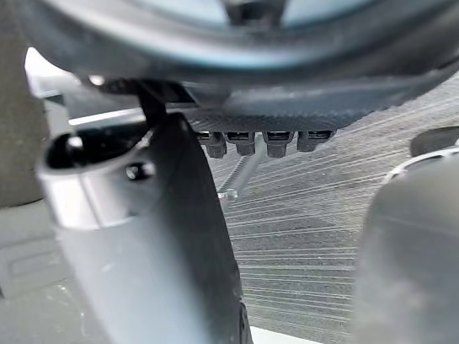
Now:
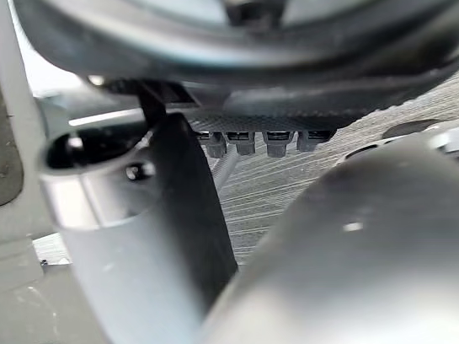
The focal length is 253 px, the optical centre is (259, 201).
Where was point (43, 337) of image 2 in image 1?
[71, 338]
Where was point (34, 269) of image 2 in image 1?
[63, 267]
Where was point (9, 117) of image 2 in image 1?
[46, 112]
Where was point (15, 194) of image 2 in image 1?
hidden
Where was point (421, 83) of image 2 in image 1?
on the gripper
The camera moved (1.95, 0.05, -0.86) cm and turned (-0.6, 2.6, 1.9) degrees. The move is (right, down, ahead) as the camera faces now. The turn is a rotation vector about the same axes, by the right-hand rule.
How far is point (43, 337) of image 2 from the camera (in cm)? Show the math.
Match in image 1: (71, 338)
Lens distortion: small
With the camera's turn undone = (71, 338) rotated by (0.6, -2.6, -1.9) degrees = (59, 346)
Parallax in x = 59 − 43 = 16 px
Pixels from centre = 59 − 259 = -200 px
Depth = (focal length × move right − pixels from centre × move ahead) / parallax = (253 × 1.95 − (-200) × (-0.86)) / 16 = (493.35 − 172) / 16 = 321.35 / 16 = 20.1 cm
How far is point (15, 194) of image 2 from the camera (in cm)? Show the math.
Match in image 1: hidden, so can't triangulate
Depth ≈ 19.6 cm
